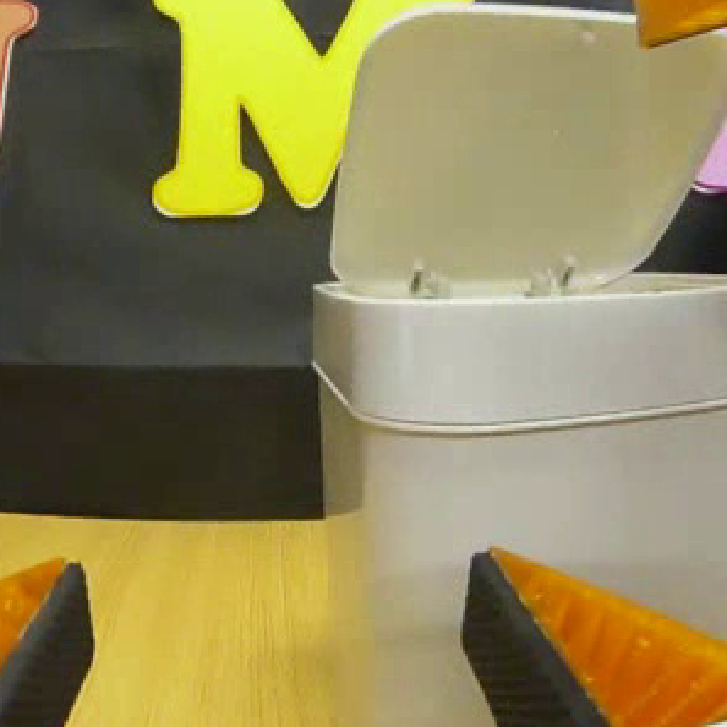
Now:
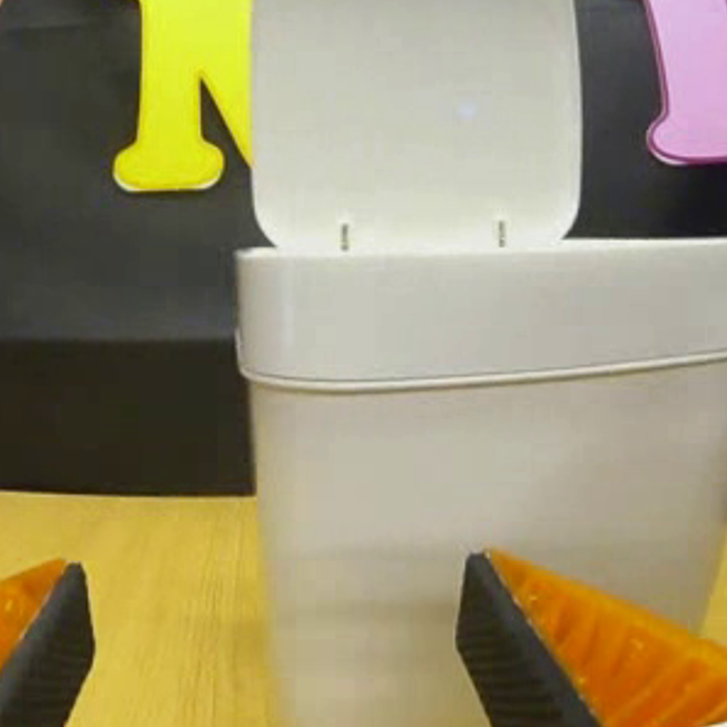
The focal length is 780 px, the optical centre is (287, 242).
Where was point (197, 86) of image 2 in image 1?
[237, 113]
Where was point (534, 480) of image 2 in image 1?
[611, 516]
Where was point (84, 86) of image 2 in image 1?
[121, 110]
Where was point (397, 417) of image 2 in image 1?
[504, 460]
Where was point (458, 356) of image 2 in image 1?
[564, 402]
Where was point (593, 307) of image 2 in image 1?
[675, 349]
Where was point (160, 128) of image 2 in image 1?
[199, 154]
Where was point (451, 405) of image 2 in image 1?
[555, 448]
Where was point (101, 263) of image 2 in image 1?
[138, 289]
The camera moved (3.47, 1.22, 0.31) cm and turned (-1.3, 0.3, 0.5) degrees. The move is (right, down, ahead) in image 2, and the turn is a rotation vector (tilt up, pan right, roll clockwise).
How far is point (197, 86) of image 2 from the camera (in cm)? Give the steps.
Same point in image 1: (237, 113)
Lens distortion: too large to triangulate
Estimated depth ~ 77.2 cm
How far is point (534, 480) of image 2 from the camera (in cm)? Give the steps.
Same point in image 1: (611, 516)
Lens distortion: too large to triangulate
Estimated depth ~ 23.3 cm
